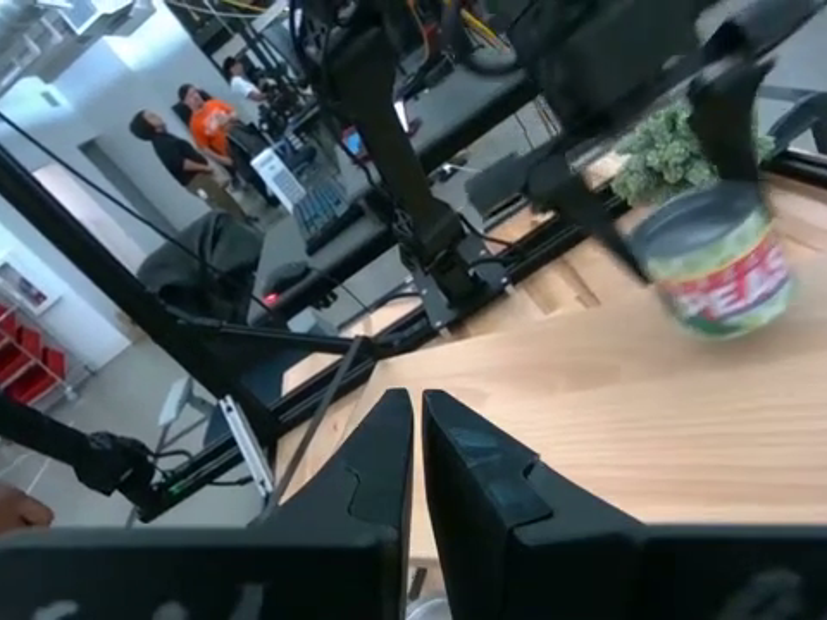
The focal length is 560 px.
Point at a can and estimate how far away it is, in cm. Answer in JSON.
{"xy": [707, 248], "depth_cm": 27.0}
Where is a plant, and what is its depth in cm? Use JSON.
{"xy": [669, 169], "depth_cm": 56.6}
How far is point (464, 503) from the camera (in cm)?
7.5
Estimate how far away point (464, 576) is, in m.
0.08
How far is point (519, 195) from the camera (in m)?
0.30
